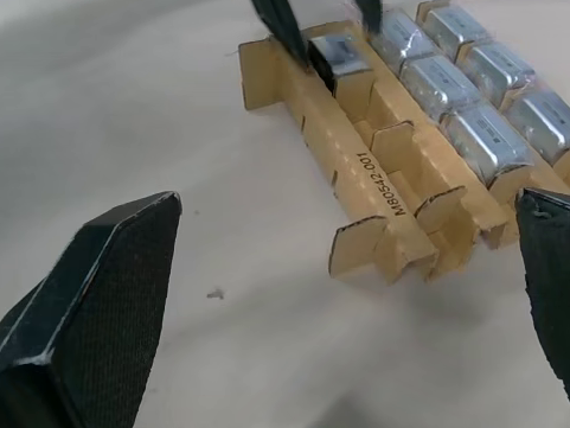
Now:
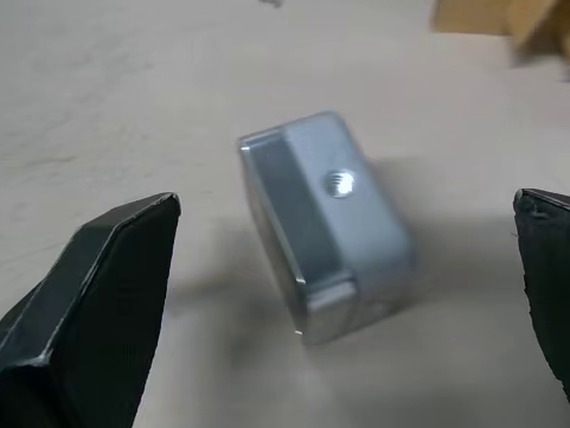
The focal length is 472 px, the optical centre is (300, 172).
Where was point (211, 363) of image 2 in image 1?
out of view
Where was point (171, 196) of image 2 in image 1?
on the gripper
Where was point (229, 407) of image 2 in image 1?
out of view
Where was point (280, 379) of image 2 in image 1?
out of view
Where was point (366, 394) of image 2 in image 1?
out of view
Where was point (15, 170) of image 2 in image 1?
out of view
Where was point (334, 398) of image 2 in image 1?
out of view
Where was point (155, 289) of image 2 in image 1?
on the gripper
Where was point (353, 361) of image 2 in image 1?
out of view
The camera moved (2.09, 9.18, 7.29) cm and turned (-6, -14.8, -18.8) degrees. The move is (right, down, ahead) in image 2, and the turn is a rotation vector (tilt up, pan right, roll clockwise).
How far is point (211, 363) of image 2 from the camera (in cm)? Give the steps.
Same point in image 1: out of view, so can't triangulate
Depth ≈ 11.0 cm
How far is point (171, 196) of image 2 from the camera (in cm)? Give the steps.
Same point in image 1: it moves with the camera, so can't triangulate
Depth ≈ 10.1 cm
